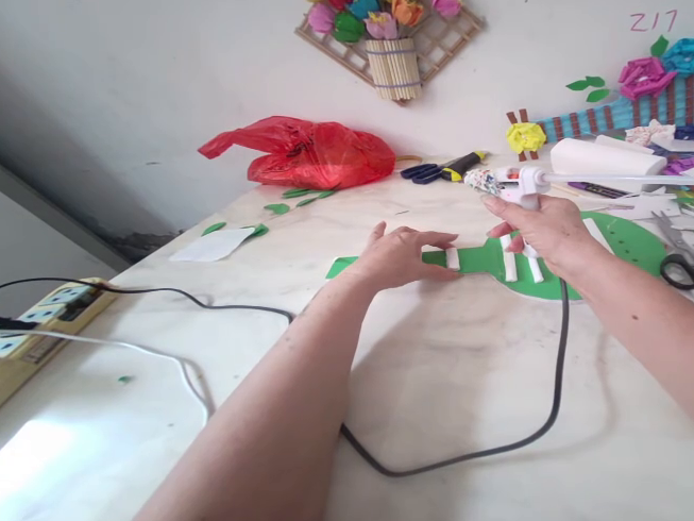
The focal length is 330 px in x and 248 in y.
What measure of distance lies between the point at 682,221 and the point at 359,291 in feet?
1.23

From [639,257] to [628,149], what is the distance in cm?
21.2

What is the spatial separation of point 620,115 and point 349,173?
0.49 meters

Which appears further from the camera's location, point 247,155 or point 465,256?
point 247,155

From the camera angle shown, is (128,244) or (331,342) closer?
(331,342)

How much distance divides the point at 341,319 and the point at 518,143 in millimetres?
493

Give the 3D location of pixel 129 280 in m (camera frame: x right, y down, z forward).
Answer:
(-0.264, 0.027, 0.557)

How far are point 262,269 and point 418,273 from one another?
0.24m

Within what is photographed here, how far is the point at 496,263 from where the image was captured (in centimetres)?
34.5

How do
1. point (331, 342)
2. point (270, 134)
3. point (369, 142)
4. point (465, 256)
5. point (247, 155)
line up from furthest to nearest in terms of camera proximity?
point (247, 155), point (270, 134), point (369, 142), point (465, 256), point (331, 342)

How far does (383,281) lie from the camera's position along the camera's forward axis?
30.3 centimetres

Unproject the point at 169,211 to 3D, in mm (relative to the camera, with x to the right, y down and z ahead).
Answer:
(-489, -200, 1177)

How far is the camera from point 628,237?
0.31 metres

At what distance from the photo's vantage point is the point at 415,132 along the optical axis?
2.095 feet

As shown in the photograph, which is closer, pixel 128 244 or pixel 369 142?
pixel 369 142

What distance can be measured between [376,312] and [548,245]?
20.0 cm

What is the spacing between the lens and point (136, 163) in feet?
3.35

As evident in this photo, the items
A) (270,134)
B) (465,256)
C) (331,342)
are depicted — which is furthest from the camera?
(270,134)

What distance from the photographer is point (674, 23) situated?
296 millimetres

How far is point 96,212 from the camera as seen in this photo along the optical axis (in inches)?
54.26

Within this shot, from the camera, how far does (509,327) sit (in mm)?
287

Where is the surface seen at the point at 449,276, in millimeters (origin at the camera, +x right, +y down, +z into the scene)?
(108, 26, 354)

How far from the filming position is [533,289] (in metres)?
0.30
